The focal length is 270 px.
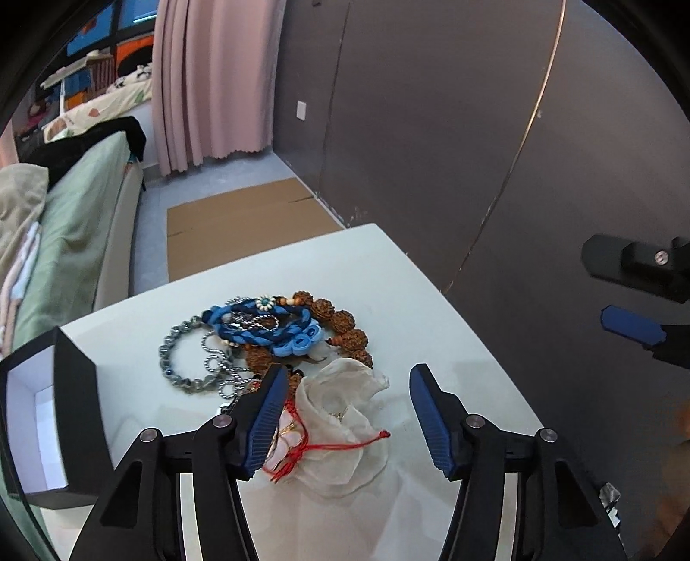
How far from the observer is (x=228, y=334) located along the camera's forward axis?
15.9cm

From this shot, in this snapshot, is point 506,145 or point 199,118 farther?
point 199,118

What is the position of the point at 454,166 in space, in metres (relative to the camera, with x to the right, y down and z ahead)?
(0.246, -0.305, 0.519)

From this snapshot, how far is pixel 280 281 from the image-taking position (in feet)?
0.750

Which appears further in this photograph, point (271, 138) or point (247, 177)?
point (271, 138)

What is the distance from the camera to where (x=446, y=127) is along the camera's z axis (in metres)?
0.486

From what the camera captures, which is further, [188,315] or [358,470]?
[188,315]

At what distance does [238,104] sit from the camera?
1.057 metres

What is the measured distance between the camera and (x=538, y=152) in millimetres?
336

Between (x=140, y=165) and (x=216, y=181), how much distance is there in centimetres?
45.8

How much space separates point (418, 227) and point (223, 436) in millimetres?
711

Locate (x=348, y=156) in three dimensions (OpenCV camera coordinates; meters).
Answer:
(0.006, -0.508, 0.848)

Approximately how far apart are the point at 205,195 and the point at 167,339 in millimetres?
1185

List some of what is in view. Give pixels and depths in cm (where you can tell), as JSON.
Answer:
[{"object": "sheer white pouch", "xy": [345, 414], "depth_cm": 12.5}, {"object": "silver chain", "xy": [224, 371]}, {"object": "white table", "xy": [431, 311], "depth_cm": 22.6}, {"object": "grey bead bracelet", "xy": [181, 363]}, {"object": "dark wall", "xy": [475, 130], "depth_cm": 43.1}, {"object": "red drawstring", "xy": [328, 447], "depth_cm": 12.6}]

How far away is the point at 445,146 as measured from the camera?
1.693ft

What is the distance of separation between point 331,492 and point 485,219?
568 millimetres

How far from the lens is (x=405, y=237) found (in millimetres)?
753

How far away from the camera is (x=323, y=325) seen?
0.657ft
